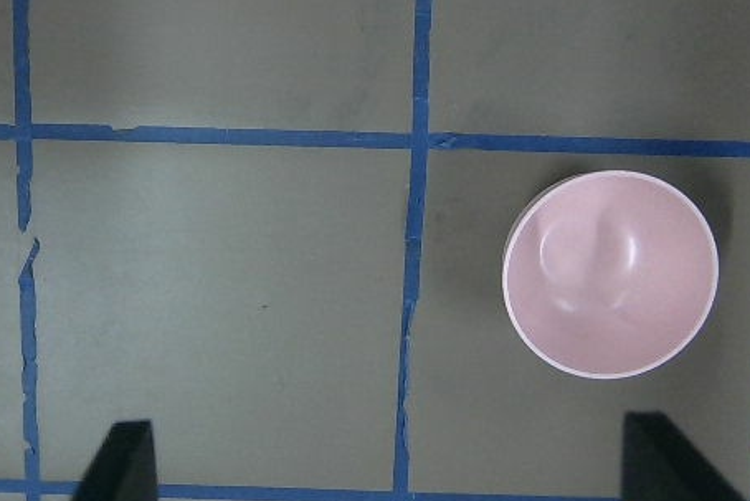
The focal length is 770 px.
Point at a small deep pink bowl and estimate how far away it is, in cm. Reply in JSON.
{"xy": [612, 263], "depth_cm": 47.5}
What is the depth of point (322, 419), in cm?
49.5
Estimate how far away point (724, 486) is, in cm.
11.7
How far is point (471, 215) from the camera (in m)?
0.474
